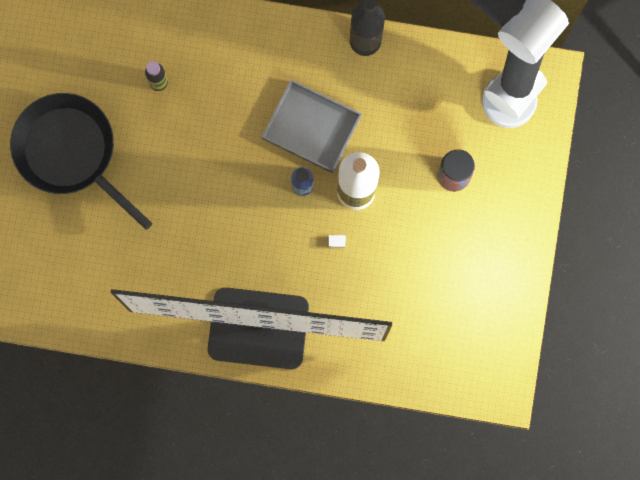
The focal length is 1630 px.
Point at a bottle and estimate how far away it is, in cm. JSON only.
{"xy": [357, 180], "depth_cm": 354.0}
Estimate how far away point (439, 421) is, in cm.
454.6
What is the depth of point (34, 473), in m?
4.52
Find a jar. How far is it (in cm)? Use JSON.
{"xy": [456, 170], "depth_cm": 368.8}
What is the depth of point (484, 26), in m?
4.41
